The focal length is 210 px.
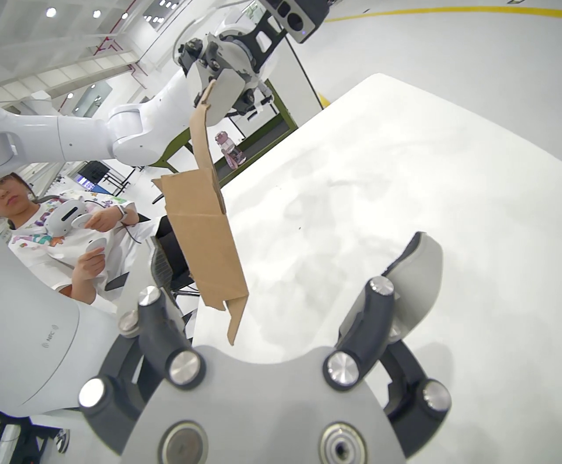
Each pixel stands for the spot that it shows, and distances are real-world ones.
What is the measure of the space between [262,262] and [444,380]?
300mm

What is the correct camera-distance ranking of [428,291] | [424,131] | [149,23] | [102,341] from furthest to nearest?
[149,23], [102,341], [424,131], [428,291]

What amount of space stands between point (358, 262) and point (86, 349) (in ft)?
1.68

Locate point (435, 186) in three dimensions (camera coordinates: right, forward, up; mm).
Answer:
(212, 279, 43)

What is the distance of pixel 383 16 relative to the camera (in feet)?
6.75

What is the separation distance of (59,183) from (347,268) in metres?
5.70

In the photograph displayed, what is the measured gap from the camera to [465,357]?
17.1 cm

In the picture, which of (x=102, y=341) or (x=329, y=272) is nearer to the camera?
(x=329, y=272)

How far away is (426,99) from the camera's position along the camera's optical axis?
1.229ft

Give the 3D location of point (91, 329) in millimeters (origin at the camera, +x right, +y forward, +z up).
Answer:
(-374, 381, -222)

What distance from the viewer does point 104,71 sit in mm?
4495

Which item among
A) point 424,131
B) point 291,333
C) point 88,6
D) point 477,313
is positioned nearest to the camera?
point 477,313

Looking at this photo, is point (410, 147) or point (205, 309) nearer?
point (410, 147)

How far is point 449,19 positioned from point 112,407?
2500 millimetres

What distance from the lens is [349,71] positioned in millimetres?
1798

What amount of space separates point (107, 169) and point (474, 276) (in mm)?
5345

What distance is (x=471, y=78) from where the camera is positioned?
104.8 cm

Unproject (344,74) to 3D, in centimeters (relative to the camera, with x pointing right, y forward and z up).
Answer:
(56.5, 181.7, 126.5)

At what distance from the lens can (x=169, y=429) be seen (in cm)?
4.4

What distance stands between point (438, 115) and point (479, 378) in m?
0.37

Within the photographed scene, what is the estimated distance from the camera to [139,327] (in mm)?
70

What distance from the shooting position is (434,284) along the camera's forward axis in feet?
0.24
